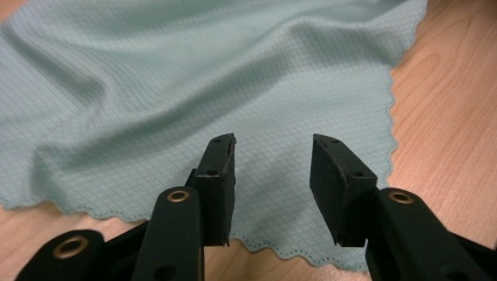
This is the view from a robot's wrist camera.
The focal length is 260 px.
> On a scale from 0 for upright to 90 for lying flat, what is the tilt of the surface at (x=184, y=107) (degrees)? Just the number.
55
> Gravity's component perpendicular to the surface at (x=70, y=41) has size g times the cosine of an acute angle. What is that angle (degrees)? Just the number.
3
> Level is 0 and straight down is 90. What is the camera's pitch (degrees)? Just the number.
66
